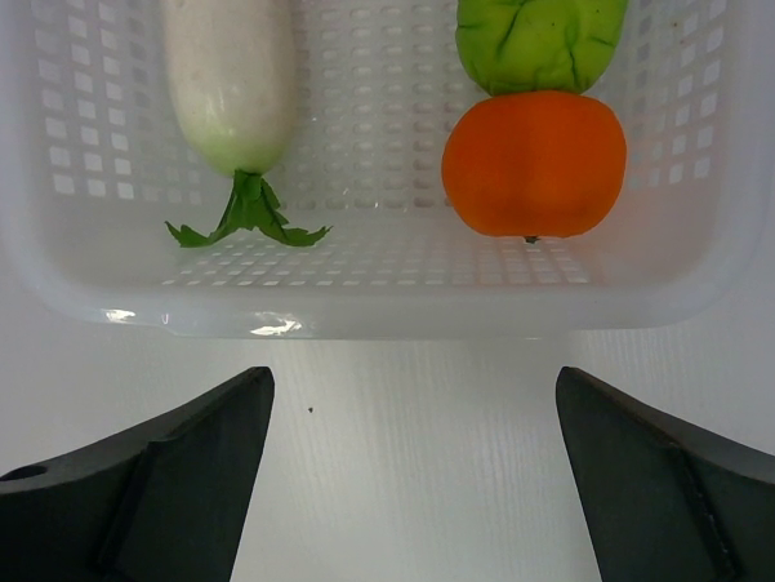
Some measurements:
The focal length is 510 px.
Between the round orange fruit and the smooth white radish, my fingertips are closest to the round orange fruit.
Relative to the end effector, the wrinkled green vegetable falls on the right.
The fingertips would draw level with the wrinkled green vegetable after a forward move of 0.119 m.
